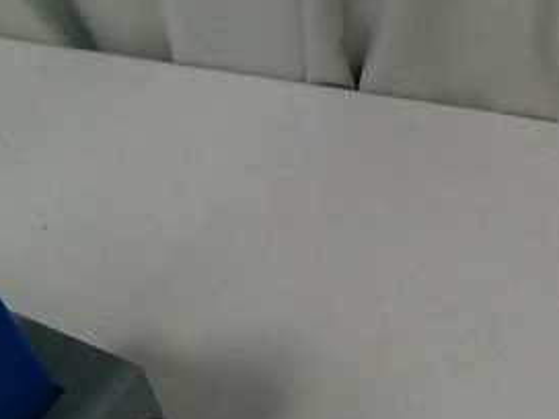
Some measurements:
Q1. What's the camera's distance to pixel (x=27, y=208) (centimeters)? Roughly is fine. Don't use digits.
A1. fifty-one centimetres

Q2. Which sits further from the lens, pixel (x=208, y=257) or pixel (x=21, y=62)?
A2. pixel (x=21, y=62)

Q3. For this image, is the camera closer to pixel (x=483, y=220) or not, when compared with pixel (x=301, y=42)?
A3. yes

